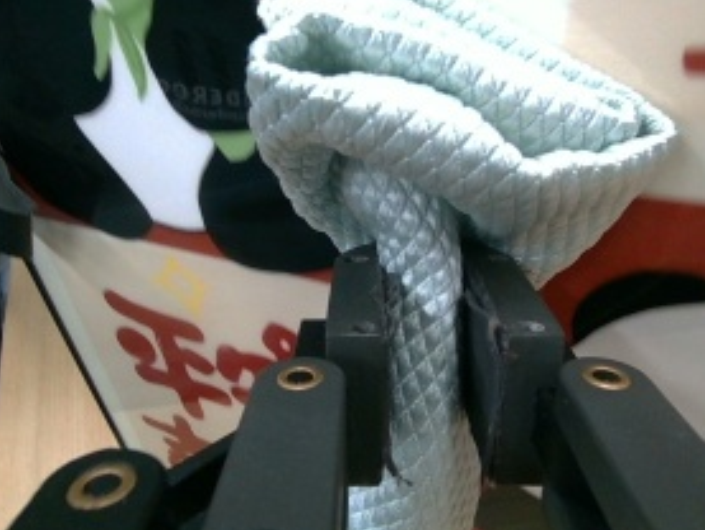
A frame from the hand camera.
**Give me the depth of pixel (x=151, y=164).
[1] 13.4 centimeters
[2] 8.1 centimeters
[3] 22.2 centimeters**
1

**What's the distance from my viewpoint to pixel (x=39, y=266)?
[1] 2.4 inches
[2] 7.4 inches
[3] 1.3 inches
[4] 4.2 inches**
2

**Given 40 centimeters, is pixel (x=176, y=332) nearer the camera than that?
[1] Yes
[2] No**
1

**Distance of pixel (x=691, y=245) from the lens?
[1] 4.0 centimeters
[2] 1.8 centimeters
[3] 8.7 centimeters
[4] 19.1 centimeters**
3

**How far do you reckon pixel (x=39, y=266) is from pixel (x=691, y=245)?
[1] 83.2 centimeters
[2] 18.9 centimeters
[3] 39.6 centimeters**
2

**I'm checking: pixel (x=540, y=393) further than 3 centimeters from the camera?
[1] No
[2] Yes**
2

